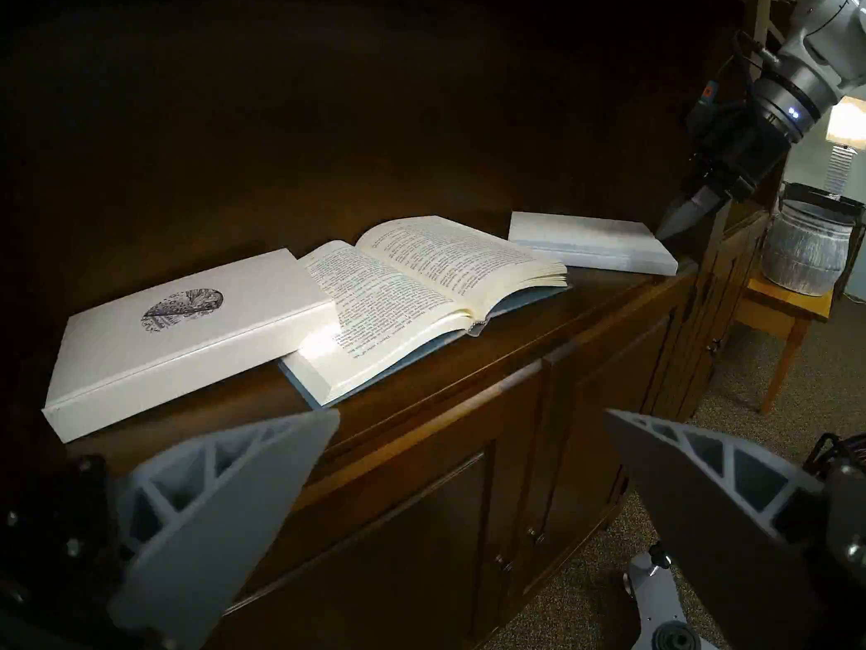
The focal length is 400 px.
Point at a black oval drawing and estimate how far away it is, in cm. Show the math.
Position in the image: (192, 303)
Endpoints: (141, 321), (221, 293)
Span in the image = sqrt((221 - 141)**2 + (321 - 293)**2) = 85 px
Physical span ~ 7.4 cm
Distance = focal length * physical span / span in the image = 400 * 7.4 / 85 = 34.8 cm
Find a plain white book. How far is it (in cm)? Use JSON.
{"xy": [152, 346], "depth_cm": 28.5}
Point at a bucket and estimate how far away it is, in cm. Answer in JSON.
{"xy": [807, 246], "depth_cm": 117.4}
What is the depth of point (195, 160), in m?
0.372
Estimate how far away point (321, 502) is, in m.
0.249
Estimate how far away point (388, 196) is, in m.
0.546
